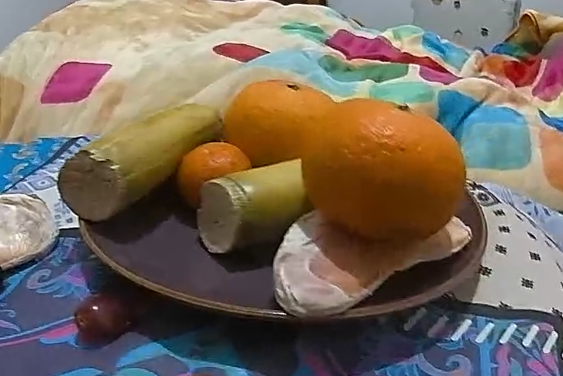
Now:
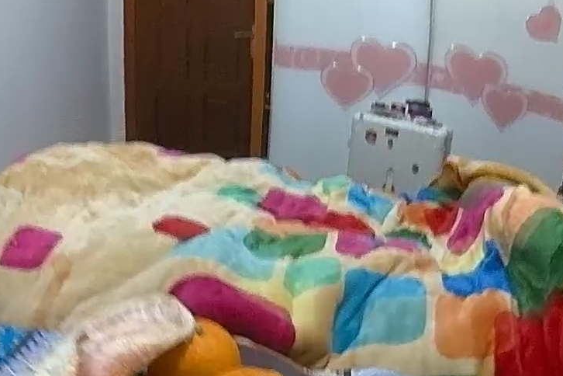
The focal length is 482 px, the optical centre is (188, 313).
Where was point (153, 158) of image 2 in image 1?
[207, 2]
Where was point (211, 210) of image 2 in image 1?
[277, 42]
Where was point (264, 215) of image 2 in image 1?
[333, 51]
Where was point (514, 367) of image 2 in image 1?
out of view
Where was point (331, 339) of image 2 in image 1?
hidden
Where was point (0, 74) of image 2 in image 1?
out of view
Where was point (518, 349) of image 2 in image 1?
out of view
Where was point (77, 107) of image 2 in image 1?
out of view
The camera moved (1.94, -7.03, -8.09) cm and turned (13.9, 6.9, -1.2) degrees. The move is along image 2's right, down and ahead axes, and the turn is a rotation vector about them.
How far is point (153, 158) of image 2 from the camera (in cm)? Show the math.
Match in image 1: (207, 2)
Lens distortion: too large to triangulate
Estimated depth ≈ 106.5 cm
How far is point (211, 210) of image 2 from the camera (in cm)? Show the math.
Match in image 1: (277, 42)
Lens distortion: too large to triangulate
Estimated depth ≈ 83.7 cm
